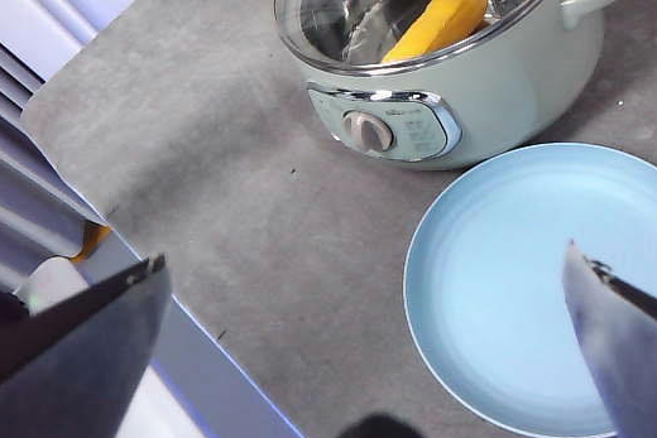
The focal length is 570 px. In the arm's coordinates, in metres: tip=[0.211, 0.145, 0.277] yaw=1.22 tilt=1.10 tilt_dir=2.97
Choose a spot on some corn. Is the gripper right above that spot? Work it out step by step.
Corn: pixel (439, 19)
Where the gripper would land: below the image
Offset right in the image ≈ 0.000 m
Offset up in the image ≈ 0.316 m
Image right, in the arm's axes = (cos(yaw), sin(yaw)) = (cos(1.22), sin(1.22)) = (0.344, 0.939)
Image up, in the arm's axes = (-sin(yaw), cos(yaw)) = (-0.939, 0.344)
Move = offset right × image right + offset up × image up = 0.000 × (0.344, 0.939) + 0.316 × (-0.939, 0.344) = (-0.297, 0.109) m
Goal = tip + move = (0.211, 0.145) + (-0.297, 0.109) = (-0.086, 0.254) m
Length of the move = √((-0.297)² + 0.109²) = 0.316 m
Lined up (within 0.02 m)? 0.316 ≥ 0.02, so no
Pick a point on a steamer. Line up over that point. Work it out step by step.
Steamer: pixel (488, 99)
Where the gripper would land: below the image
Offset right in the image ≈ 0.028 m
Offset up in the image ≈ 0.216 m
Image right, in the arm's axes = (cos(yaw), sin(yaw)) = (cos(1.22), sin(1.22)) = (0.344, 0.939)
Image up, in the arm's axes = (-sin(yaw), cos(yaw)) = (-0.939, 0.344)
Move = offset right × image right + offset up × image up = 0.028 × (0.344, 0.939) + 0.216 × (-0.939, 0.344) = (-0.193, 0.101) m
Goal = tip + move = (0.211, 0.145) + (-0.193, 0.101) = (0.018, 0.246) m
Length of the move = √((-0.193)² + 0.101²) = 0.218 m
Lined up to begin with (within 0.02 m)? 0.218 ≥ 0.02, so no
